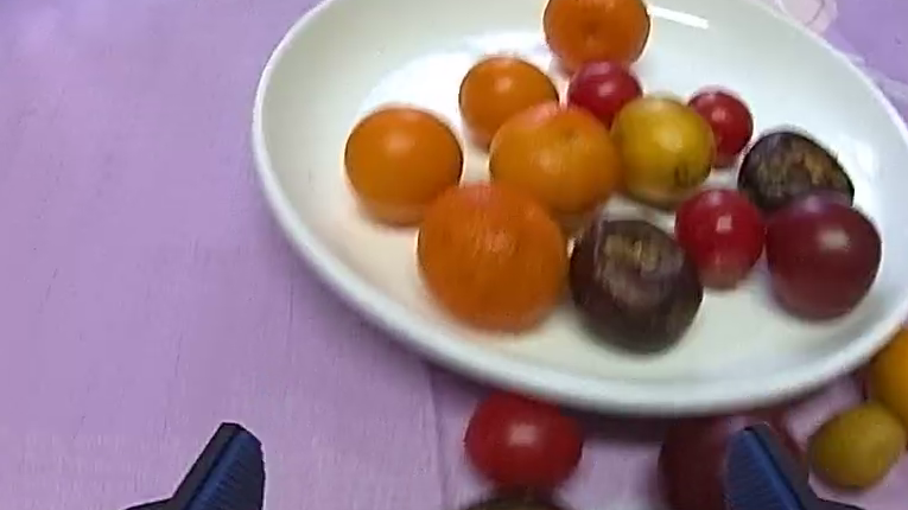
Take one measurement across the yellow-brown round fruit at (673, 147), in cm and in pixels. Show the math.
Physical size ≈ 3.3 cm
Edge pixels: (621, 159), (714, 139)
Size in pixels = √((714 - 621)² + (159 - 139)²) = 95 px
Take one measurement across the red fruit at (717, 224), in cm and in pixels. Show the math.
Physical size ≈ 3.1 cm
Edge pixels: (698, 192), (747, 273)
Size in pixels = √((747 - 698)² + (273 - 192)²) = 95 px
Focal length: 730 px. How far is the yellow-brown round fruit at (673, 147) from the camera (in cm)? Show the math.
Distance from the camera = focal length · physical size / size in pixels = 730 · 3.3 / 95 = 25.4 cm
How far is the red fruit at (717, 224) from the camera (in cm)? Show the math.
Distance from the camera = focal length · physical size / size in pixels = 730 · 3.1 / 95 = 23.8 cm
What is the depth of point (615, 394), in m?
0.174
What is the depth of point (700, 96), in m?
0.272
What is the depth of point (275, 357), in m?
0.215
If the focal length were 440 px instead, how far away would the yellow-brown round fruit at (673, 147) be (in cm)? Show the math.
Distance from the camera = focal length · physical size / size in pixels = 440 · 3.3 / 95 = 15.3 cm
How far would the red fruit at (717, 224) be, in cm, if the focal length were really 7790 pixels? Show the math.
Distance from the camera = focal length · physical size / size in pixels = 7790 · 3.1 / 95 = 254.2 cm
